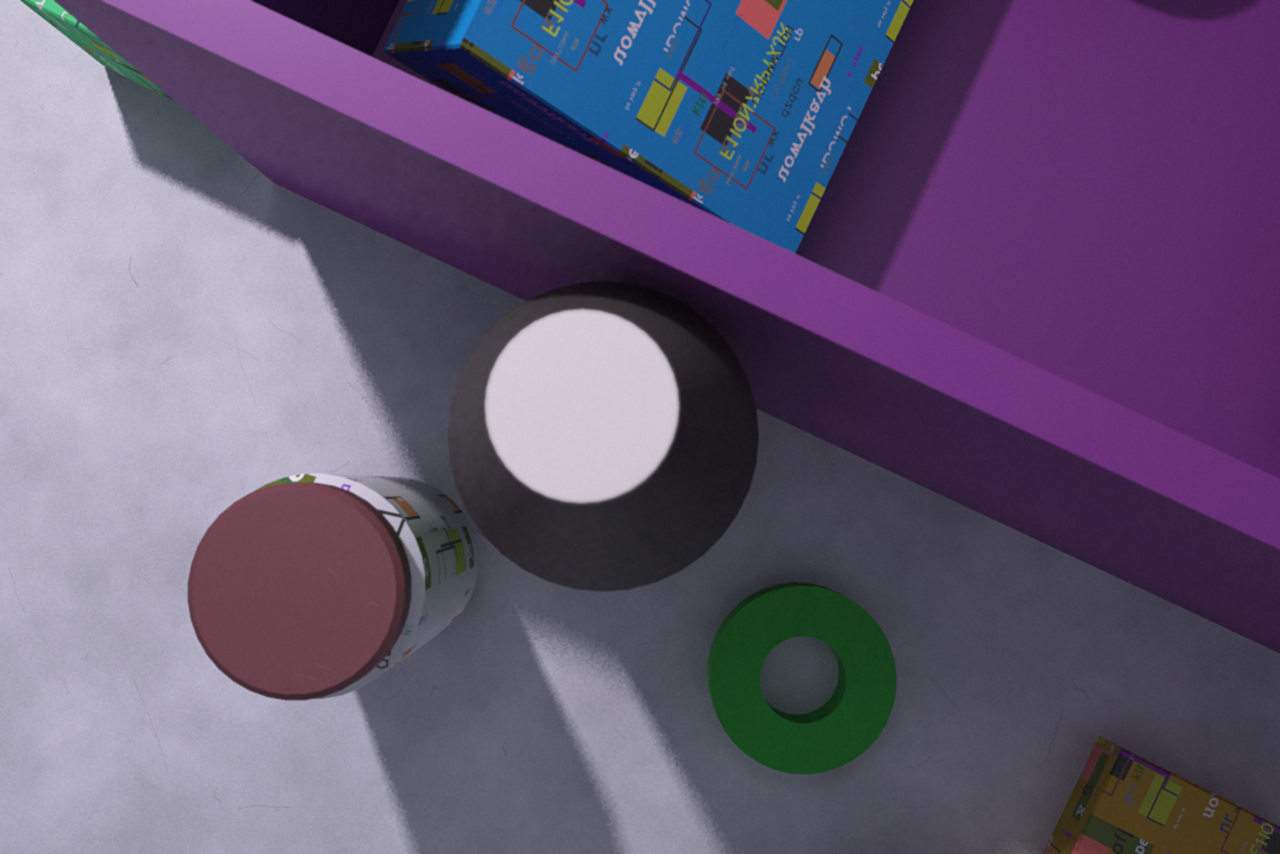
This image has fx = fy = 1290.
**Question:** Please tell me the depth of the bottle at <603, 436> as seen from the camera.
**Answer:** 0.200 metres

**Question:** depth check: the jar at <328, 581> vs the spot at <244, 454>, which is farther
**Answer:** the spot at <244, 454>

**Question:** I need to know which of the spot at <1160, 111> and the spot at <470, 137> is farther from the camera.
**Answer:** the spot at <1160, 111>

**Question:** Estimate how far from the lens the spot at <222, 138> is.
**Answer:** 0.438 metres

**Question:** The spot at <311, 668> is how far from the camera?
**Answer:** 0.350 metres

